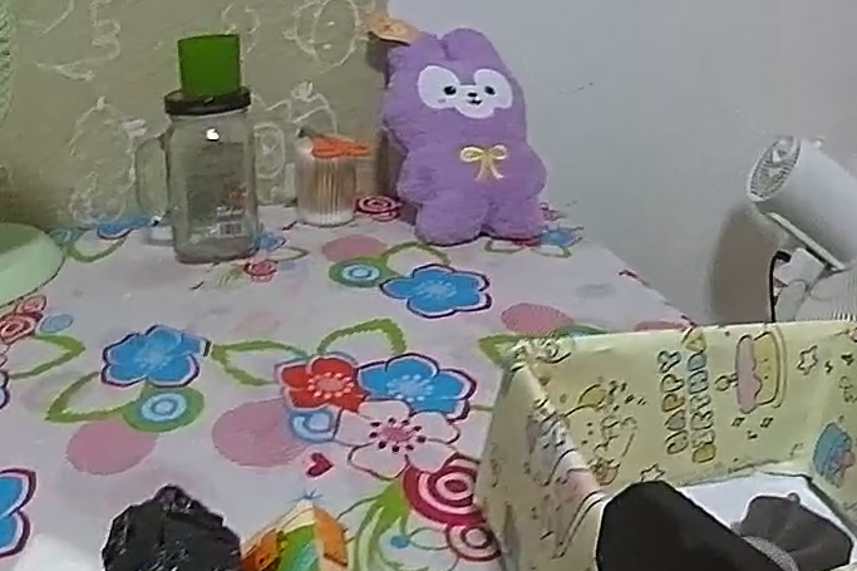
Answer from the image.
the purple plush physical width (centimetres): 11.7
